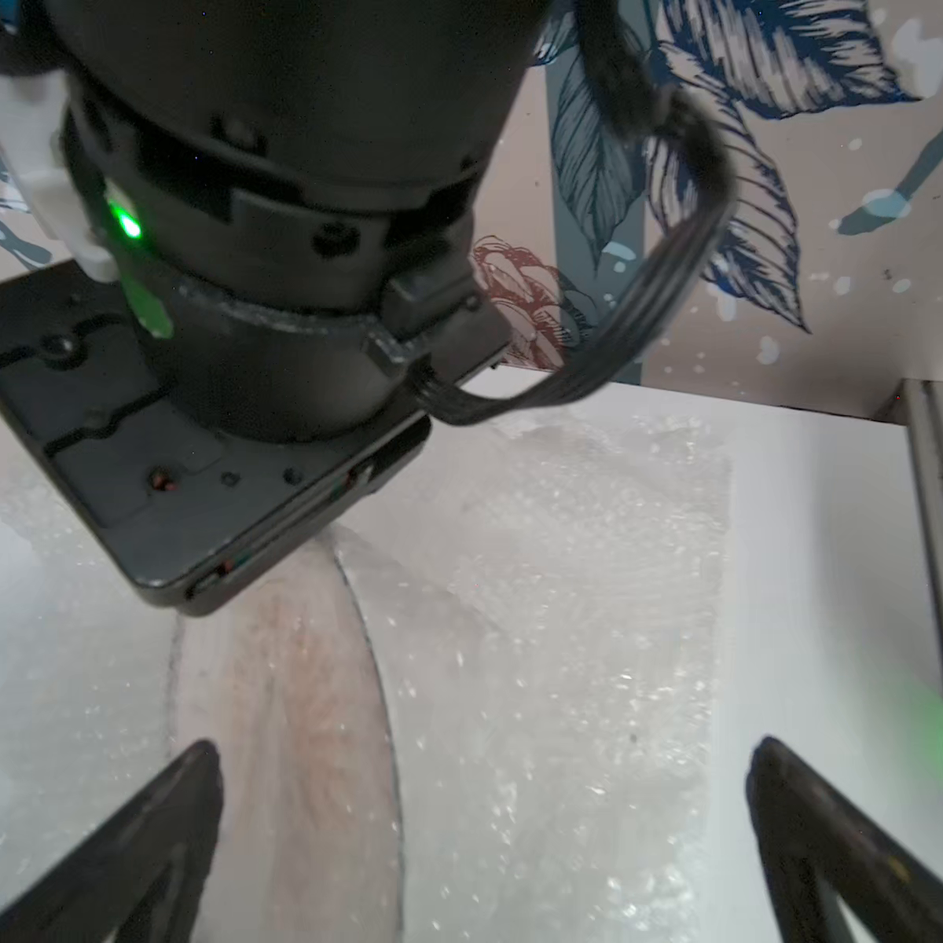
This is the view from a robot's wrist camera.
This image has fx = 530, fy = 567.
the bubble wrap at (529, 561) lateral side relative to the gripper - right
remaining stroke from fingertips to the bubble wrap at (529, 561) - 21.7 cm
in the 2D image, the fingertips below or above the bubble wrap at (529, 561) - below
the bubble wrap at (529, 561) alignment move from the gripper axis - 3.1 cm right, then 12.1 cm down
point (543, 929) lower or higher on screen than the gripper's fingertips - lower
